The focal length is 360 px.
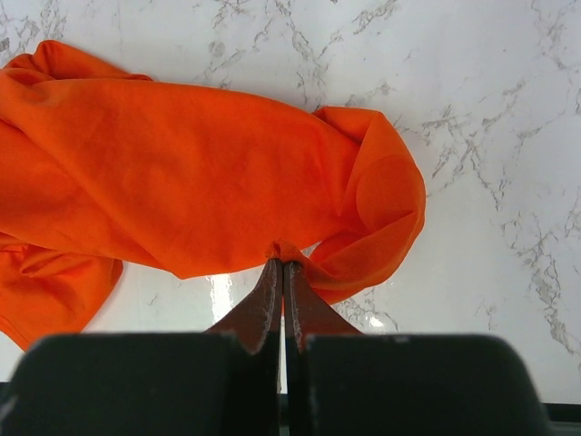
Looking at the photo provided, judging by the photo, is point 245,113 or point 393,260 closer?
point 393,260

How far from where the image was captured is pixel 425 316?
27.3cm

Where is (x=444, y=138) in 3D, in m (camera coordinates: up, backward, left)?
(0.059, -0.261, -0.115)

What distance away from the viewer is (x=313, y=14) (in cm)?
26.6

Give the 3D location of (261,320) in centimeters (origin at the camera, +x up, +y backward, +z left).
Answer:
(-2.4, -8.4, 0.6)

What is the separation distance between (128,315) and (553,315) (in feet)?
1.110

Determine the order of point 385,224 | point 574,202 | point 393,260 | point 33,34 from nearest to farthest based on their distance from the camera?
1. point 393,260
2. point 385,224
3. point 574,202
4. point 33,34

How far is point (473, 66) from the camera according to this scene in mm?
255

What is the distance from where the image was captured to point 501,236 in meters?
0.262

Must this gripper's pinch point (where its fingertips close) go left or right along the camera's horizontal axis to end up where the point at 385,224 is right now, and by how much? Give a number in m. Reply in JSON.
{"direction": "right", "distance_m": 0.062}

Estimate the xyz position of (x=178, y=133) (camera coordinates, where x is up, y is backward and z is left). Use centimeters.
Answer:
(6.3, -26.2, 8.2)

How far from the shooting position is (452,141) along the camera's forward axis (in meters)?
0.261

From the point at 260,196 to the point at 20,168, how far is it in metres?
0.180

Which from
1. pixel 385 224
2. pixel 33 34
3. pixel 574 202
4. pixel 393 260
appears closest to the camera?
pixel 393 260

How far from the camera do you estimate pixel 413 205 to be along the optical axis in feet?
0.713

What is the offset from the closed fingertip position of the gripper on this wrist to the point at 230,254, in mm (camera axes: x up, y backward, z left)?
(-7, -123, 43)

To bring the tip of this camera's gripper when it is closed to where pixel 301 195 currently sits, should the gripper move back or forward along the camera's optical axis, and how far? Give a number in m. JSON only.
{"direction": "forward", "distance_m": 0.115}

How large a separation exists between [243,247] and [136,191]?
3.52 inches

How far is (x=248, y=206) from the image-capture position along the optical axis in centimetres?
26.8

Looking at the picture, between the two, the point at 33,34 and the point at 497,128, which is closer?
the point at 497,128

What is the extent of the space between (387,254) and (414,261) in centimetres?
8.8

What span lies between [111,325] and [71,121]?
0.173 meters

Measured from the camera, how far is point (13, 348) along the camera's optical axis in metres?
0.321

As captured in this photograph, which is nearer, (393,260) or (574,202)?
(393,260)

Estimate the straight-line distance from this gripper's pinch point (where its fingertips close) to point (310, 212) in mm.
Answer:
119

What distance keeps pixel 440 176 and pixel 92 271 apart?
284 mm

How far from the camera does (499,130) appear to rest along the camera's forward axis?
0.841 feet
